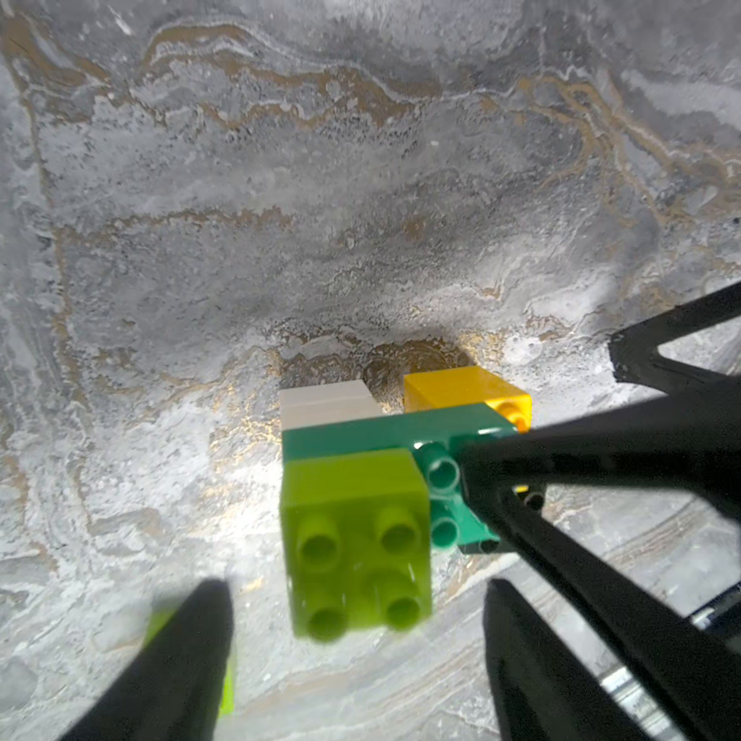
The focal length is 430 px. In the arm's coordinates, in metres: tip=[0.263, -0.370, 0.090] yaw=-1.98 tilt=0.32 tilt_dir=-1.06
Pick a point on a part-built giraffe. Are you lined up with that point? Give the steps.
Part-built giraffe: at (353, 478)
Where the gripper would land: (359, 609)
Offset right in the picture ≈ -0.001 m
Offset up in the picture ≈ 0.028 m
Picture right, in the arm's axes = (cos(yaw), sin(yaw)) = (cos(-1.98), sin(-1.98)) = (-0.398, -0.917)
Picture up, in the arm's axes = (-sin(yaw), cos(yaw)) = (0.917, -0.398)
Move = offset right × picture right + offset up × picture up = -0.001 × (-0.398, -0.917) + 0.028 × (0.917, -0.398) = (0.026, -0.010) m
Goal = tip + move = (0.263, -0.370) + (0.026, -0.010) = (0.289, -0.380) m
Distance to move = √(0.026² + (-0.010)²) = 0.028 m
Lined up (within 0.02 m)? 0.028 ≥ 0.02, so no
